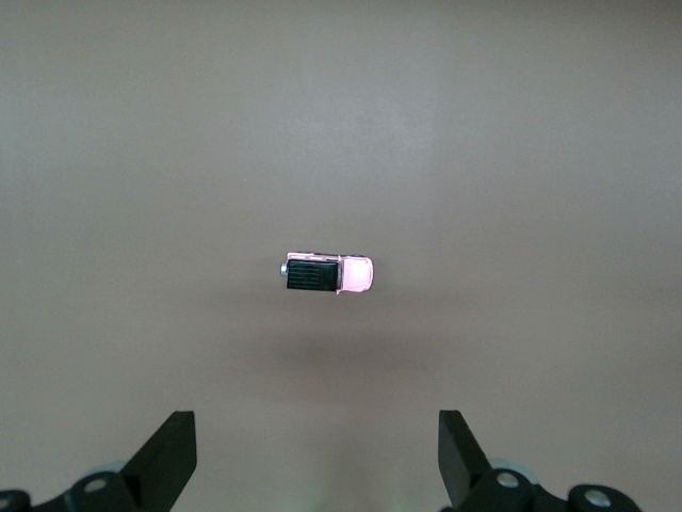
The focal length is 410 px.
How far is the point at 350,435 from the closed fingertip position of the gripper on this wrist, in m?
0.549

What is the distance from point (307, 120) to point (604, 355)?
577 mm

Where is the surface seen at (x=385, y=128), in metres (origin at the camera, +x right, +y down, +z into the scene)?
(0.059, -0.189, 0.591)

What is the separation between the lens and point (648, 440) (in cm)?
65.5

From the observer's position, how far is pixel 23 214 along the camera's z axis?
2.042ft

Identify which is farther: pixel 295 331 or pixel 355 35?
pixel 295 331

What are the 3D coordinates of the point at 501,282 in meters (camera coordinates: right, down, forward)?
(0.237, 0.032, 0.622)

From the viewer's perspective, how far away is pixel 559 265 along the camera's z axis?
0.616 meters

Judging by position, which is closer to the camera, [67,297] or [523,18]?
[523,18]

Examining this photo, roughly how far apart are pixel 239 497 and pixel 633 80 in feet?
2.886

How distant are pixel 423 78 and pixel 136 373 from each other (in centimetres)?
62.9

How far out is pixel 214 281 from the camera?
24.90 inches

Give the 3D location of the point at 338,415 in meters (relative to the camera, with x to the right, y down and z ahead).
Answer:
(-0.010, 0.248, 0.662)

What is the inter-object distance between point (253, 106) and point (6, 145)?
0.373m

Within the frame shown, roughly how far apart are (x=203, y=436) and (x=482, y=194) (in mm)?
583

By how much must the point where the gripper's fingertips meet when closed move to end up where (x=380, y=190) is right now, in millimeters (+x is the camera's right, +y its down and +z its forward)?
(64, -165, 442)

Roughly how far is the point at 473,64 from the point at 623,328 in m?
0.455

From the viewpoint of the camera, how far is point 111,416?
67.1 centimetres

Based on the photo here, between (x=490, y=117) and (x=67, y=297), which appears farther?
(x=67, y=297)

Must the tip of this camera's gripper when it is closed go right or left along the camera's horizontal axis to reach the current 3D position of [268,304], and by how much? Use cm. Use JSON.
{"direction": "left", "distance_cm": 10.7}

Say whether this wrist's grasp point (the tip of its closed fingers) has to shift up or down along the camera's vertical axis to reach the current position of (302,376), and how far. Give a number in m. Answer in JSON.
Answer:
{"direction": "down", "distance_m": 0.120}

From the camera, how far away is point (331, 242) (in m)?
0.620

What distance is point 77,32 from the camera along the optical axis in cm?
58.0

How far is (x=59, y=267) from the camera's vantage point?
24.97 inches

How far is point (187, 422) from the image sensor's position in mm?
143
